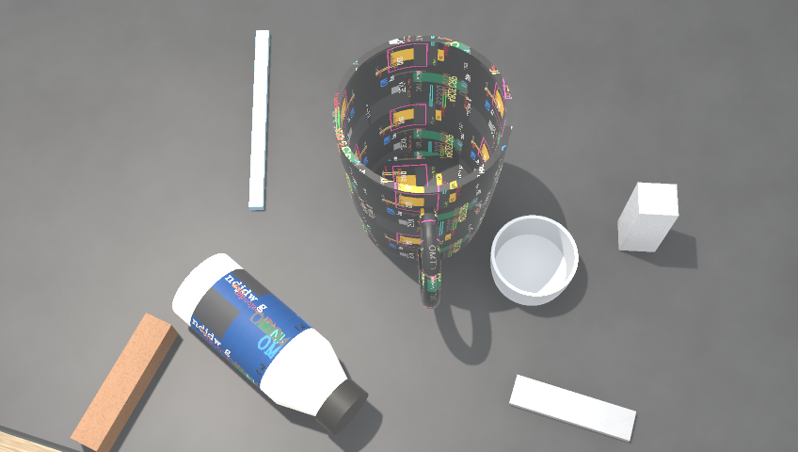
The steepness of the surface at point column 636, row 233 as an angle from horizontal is 90 deg.
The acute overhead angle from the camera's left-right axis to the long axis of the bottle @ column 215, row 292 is 41 deg.
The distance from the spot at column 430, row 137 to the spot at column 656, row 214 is 149 millimetres.
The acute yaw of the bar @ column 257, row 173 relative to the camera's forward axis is 0 deg.
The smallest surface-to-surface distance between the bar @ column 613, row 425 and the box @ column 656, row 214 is 96 millimetres.
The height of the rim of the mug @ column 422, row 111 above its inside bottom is 114 millimetres.
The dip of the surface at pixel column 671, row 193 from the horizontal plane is 2 deg.
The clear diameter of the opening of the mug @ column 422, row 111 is 87 millimetres.
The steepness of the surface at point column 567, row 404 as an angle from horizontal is 0 deg.
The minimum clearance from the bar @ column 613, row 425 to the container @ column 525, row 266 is 44 millimetres.
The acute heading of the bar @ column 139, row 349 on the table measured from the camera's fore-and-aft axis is 27 deg.
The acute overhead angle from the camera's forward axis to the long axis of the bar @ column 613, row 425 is 70 deg.
